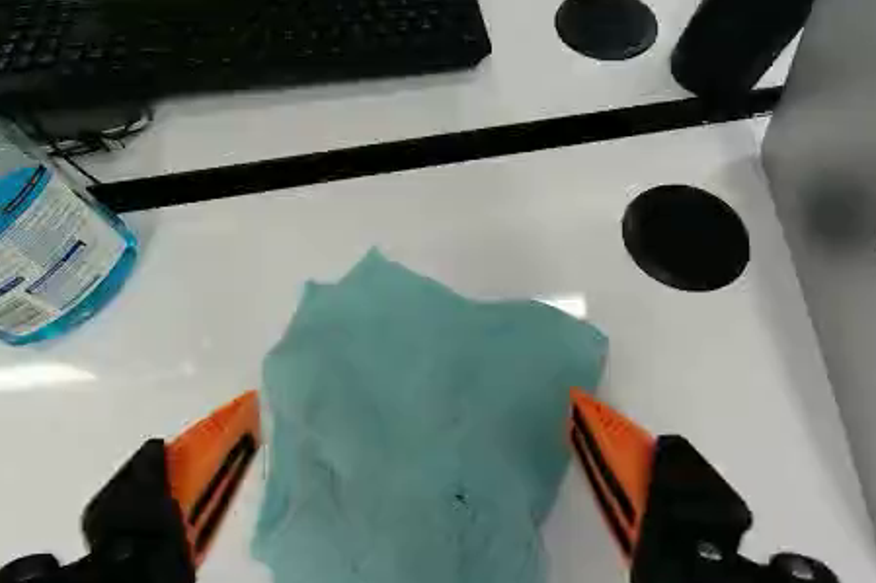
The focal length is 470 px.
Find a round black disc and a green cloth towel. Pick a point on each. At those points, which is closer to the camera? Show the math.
Round black disc: at (689, 238), depth ~ 34.1 cm
Green cloth towel: at (418, 509), depth ~ 23.4 cm
Depths: 23.4 < 34.1
Answer: green cloth towel
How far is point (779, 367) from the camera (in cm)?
30.5
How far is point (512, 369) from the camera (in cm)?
27.8
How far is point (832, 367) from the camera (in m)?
0.29
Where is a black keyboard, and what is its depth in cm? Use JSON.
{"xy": [235, 39], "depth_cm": 38.7}
